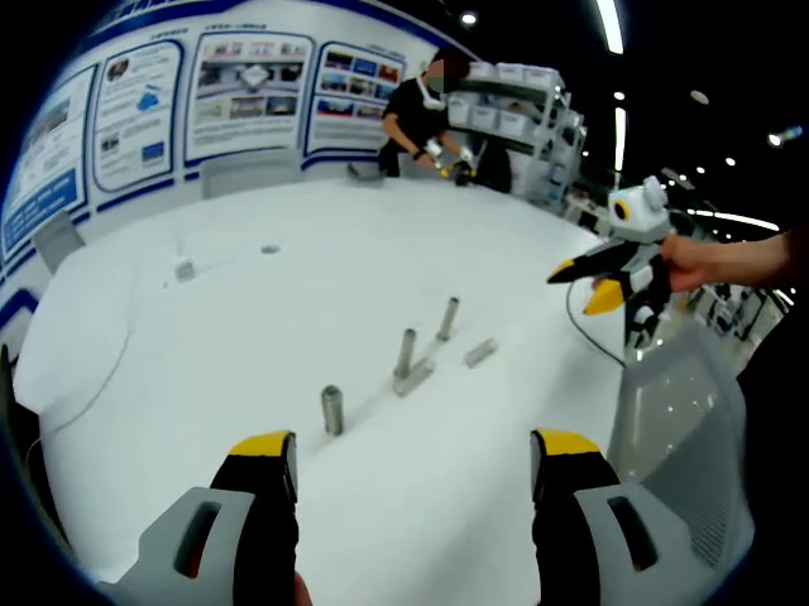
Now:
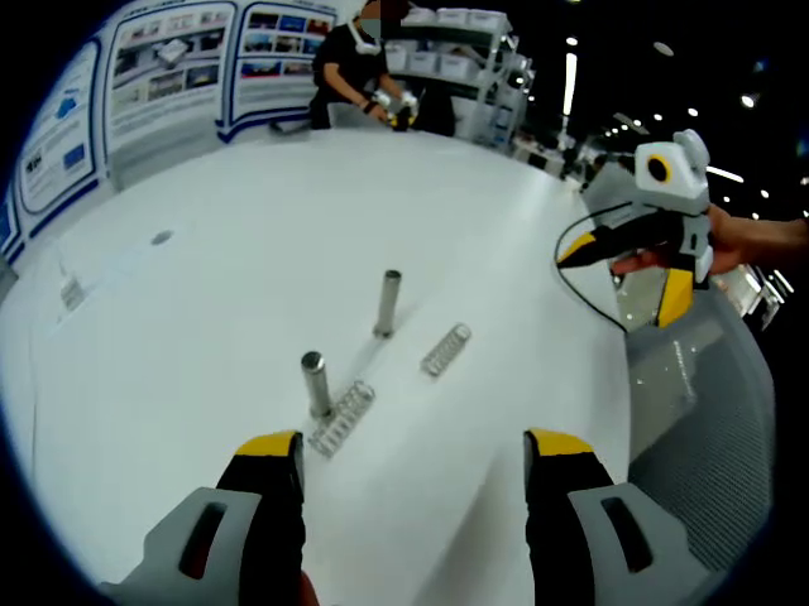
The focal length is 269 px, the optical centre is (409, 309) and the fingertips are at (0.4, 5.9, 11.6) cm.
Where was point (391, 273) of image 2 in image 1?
[452, 299]
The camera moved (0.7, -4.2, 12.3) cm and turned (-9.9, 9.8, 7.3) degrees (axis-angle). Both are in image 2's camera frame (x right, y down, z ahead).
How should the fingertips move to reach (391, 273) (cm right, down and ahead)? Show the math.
Match in image 1: (452, 299)
Lens distortion: small
With the camera's turn undone = (452, 299) rotated by (9.9, -9.8, -7.3) degrees = (401, 250)
Parallax in y = 250 - 273 = -23 px
Pixels from centre = 250 - 309 = -59 px
Depth = (focal length * move down - pixels from centre * move ahead) / parallax = (269 * (-4.2) - (-59) * 12.3) / (-23) = (-1129.8 - (-725.7)) / (-23) = -404.1 / (-23) = 17.6 cm
Right of the camera = (x - centre x) * depth / focal length = (391 - 409) * 17.6 / 269 = -1.2 cm
Down from the camera = (y - centre y) * depth / focal length = (273 - 309) * 17.6 / 269 = -2.4 cm
From the fingertips = (right, down, depth) - fingertips = (-1.2, -2.4, 17.6) - (0.4, 5.9, 11.6) = (-1.6, -8.3, 6.0) cm
Would closing now pinch that exact spot? no
